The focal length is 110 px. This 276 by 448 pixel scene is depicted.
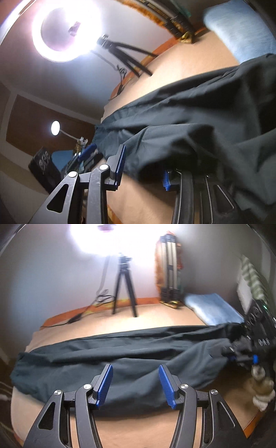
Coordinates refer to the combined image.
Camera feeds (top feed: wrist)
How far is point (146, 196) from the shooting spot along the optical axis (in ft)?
0.48

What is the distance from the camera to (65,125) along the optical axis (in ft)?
4.72

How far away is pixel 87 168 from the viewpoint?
182 millimetres

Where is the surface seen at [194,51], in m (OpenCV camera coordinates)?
(0.111, -0.131, 0.156)

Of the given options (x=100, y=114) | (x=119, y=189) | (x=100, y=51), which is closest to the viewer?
(x=119, y=189)

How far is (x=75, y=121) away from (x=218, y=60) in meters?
1.85

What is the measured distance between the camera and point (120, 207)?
0.619 ft

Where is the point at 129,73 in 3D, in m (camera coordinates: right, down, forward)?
(-0.042, -0.223, 0.493)

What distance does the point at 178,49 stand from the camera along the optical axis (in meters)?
0.21

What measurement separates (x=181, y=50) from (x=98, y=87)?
0.65m

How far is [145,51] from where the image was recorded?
295 mm

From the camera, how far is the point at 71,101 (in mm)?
1097

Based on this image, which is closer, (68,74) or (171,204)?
(171,204)

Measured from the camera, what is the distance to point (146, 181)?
0.541 ft

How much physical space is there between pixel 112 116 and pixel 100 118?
121.5 cm

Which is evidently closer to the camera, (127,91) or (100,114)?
(127,91)

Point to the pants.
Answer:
[198, 124]

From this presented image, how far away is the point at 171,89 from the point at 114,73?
1.528 ft
